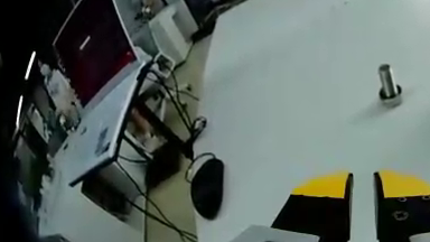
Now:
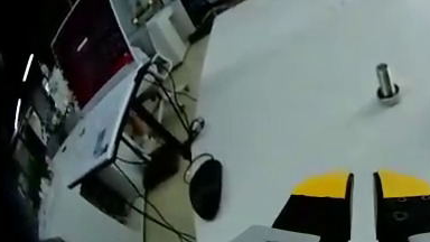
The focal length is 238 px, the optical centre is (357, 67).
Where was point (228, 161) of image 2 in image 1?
[231, 161]
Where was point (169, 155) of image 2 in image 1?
[171, 153]
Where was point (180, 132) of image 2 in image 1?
[182, 131]
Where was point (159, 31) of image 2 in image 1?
[162, 30]
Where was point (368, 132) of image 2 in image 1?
[370, 133]
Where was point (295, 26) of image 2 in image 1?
[297, 26]
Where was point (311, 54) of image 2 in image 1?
[314, 54]
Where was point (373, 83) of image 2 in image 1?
[375, 84]
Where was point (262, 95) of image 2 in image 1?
[264, 95]
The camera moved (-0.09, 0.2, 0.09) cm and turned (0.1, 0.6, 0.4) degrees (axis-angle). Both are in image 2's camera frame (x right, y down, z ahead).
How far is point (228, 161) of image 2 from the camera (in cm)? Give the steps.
Same point in image 1: (231, 161)
Lens distortion: too large to triangulate
Depth by eye ≈ 35.6 cm
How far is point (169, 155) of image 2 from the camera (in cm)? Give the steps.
Same point in image 1: (171, 153)
Lens distortion: too large to triangulate
Depth by eye ≈ 150.6 cm
